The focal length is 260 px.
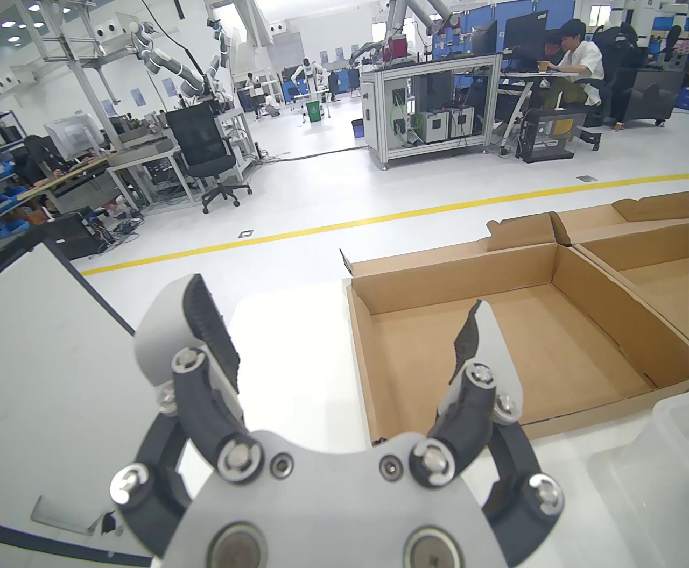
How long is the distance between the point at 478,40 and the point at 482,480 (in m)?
3.922

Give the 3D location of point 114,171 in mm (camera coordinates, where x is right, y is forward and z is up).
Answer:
(-2774, 3058, 1467)

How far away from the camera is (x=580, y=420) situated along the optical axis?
0.230 m

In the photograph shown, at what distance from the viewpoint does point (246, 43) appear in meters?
4.328

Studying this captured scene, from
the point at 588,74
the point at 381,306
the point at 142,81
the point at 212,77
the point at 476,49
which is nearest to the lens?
the point at 381,306

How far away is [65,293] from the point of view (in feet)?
1.350

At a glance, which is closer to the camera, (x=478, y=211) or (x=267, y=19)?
(x=478, y=211)

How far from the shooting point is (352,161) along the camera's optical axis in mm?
3339

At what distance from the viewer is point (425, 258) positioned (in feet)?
1.935

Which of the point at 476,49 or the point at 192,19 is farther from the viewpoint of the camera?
the point at 192,19

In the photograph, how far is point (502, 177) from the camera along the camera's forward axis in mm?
2310

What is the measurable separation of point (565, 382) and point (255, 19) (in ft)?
21.868

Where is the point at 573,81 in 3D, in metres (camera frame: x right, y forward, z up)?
(2.334, 2.253, 2.034)

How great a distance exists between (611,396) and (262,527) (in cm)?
37.6

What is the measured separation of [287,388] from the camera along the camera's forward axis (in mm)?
345

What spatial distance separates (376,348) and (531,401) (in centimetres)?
17.8

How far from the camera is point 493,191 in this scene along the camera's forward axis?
213.8 centimetres

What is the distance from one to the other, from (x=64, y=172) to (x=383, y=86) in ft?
12.484

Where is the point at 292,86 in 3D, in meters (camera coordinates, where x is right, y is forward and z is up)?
(-0.966, 5.473, 4.422)

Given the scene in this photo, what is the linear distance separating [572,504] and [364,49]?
468.2 cm

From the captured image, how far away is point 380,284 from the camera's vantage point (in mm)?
390

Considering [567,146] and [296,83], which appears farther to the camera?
[296,83]

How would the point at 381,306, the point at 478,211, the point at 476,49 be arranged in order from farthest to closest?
the point at 476,49, the point at 478,211, the point at 381,306
